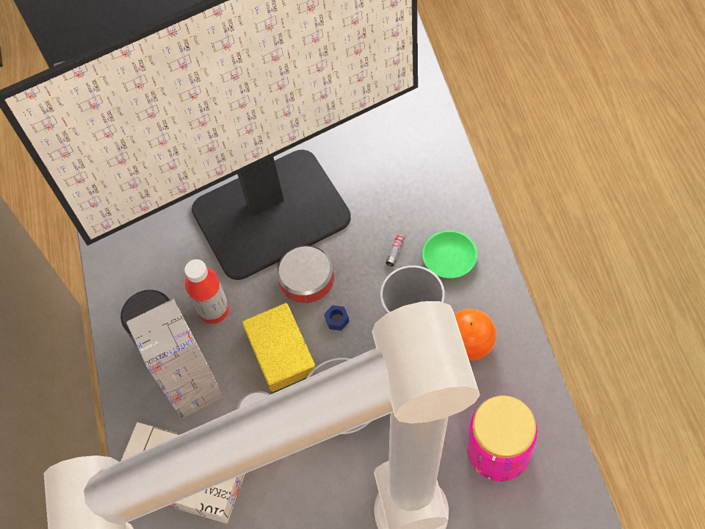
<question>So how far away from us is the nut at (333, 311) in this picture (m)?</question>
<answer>1.43 meters</answer>
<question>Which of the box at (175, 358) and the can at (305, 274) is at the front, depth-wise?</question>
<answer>the box</answer>
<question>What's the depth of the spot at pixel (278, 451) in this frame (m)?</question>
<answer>0.86 meters</answer>
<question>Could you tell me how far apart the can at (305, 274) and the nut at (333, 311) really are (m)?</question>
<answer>0.07 meters</answer>
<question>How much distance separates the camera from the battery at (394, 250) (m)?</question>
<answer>1.47 meters</answer>
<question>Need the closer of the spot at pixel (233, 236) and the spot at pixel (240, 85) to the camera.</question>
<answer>the spot at pixel (240, 85)</answer>
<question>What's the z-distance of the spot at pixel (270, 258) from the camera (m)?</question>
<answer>1.49 meters</answer>
